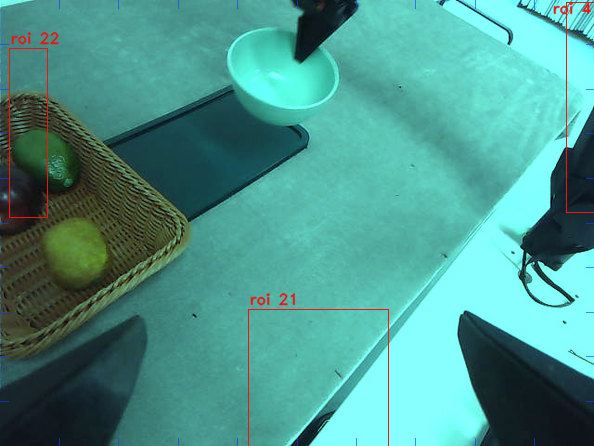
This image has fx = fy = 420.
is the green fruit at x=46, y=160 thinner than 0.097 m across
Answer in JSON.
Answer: {"answer": true}
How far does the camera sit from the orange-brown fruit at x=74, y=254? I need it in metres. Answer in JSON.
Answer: {"answer_m": 0.394}
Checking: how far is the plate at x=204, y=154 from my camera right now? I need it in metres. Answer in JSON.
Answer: {"answer_m": 0.574}
